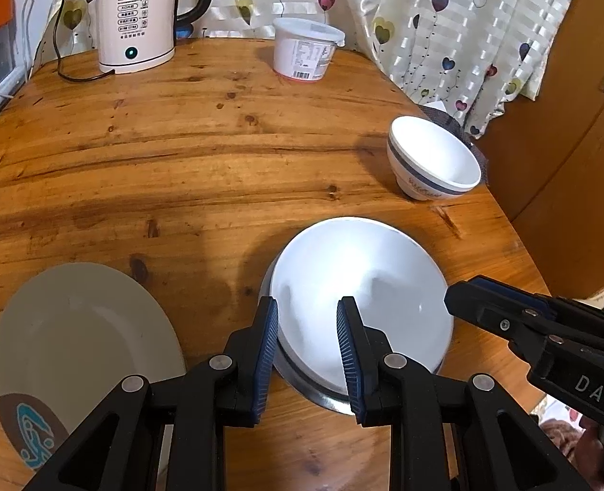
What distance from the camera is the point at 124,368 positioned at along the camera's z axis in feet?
0.447

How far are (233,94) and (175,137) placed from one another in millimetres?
121

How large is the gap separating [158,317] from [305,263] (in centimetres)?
9.0

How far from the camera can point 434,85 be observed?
812 millimetres

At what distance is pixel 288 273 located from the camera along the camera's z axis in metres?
0.151

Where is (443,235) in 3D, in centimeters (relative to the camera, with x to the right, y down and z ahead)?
(15.1, -0.9, 28.8)

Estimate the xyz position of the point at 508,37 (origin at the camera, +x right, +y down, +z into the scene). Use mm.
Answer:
(630, -622, 551)

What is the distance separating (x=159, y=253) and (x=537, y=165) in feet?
3.504

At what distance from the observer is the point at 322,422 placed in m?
0.167

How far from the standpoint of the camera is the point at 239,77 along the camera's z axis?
0.390m

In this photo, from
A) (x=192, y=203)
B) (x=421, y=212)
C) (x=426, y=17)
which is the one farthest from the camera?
(x=426, y=17)

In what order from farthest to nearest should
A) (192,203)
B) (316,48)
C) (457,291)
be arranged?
(316,48) > (192,203) > (457,291)

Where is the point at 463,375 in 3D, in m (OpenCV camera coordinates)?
(0.135, 0.112, 0.203)

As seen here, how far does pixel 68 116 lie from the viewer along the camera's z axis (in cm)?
27.1

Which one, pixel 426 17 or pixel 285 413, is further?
pixel 426 17

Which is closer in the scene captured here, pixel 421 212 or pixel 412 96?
pixel 421 212

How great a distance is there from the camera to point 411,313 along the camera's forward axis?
0.161 metres

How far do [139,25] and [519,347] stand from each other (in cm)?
54.6

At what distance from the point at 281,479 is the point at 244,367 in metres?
0.126

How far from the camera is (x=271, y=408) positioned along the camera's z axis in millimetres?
167

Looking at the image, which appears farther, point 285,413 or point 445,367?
point 445,367

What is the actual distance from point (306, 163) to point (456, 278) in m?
0.194

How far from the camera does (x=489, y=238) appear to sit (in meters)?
0.305
